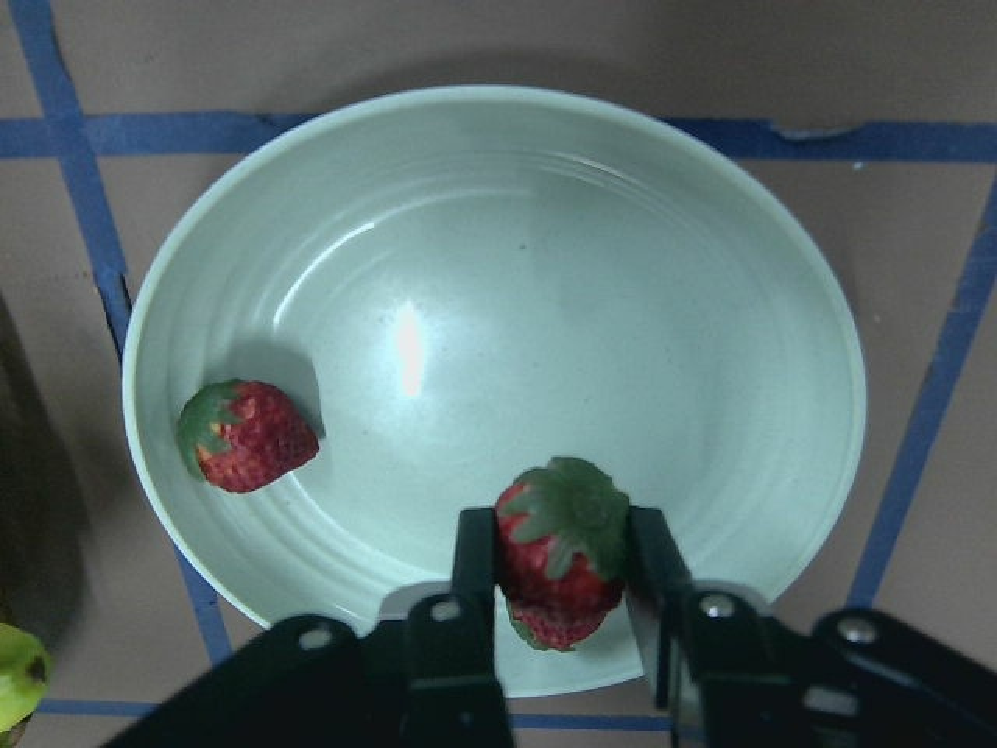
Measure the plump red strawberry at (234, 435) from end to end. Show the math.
Actual span ≈ 3.1 cm
Edges: (187, 462), (292, 404)
Apparent span = sqrt((292 - 187)^2 + (462 - 404)^2) = 120 px
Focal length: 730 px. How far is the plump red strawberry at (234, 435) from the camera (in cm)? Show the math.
Distance from the camera = focal length * actual span / apparent span = 730 * 3.1 / 120 = 18.9 cm
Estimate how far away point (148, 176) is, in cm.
18.5
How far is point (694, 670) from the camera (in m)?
0.10
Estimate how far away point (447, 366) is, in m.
0.21
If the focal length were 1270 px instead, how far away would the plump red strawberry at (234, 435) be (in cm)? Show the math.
Distance from the camera = focal length * actual span / apparent span = 1270 * 3.1 / 120 = 32.8 cm
